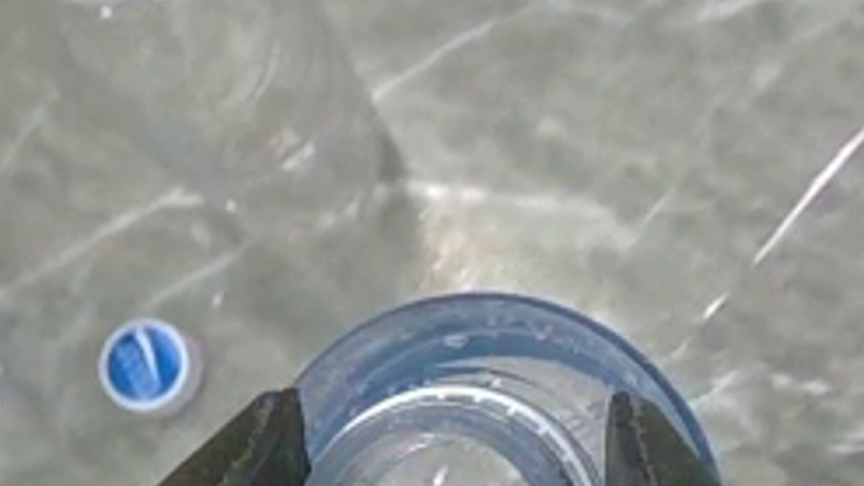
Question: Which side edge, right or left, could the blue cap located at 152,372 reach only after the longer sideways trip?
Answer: right

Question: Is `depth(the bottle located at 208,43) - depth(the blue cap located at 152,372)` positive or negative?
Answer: negative

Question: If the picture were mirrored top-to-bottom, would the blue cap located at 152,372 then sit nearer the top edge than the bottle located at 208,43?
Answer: yes

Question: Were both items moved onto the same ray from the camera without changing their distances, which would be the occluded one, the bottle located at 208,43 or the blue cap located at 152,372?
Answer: the blue cap

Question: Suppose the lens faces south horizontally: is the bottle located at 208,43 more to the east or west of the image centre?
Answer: east

